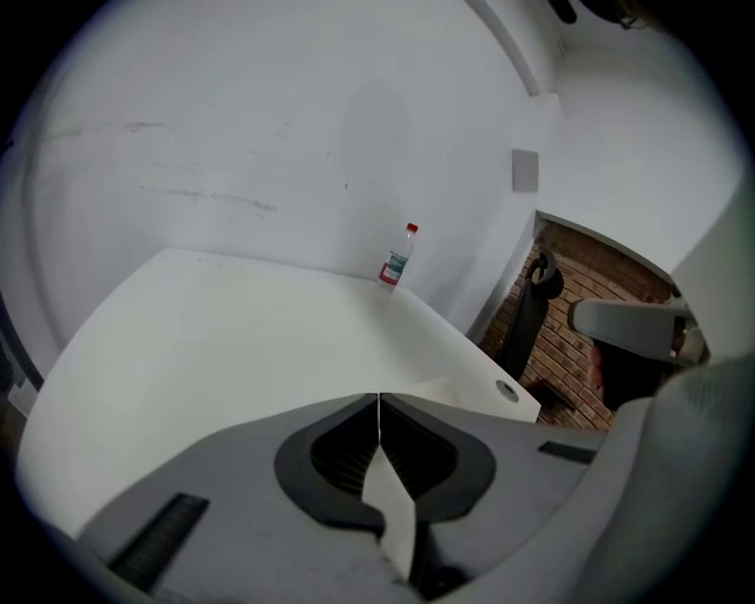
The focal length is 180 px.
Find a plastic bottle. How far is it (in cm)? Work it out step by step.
Location: (399, 255)
Endpoints: (386, 283), (413, 224)
Span in the image = √((413 - 386)² + (283 - 224)²) = 65 px
Actual span ≈ 19.8 cm
Distance from the camera = focal length × actual span / span in the image = 180 × 19.8 / 65 = 54.8 cm
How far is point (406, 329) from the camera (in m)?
0.415
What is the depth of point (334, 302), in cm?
39.6
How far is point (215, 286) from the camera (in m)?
0.264
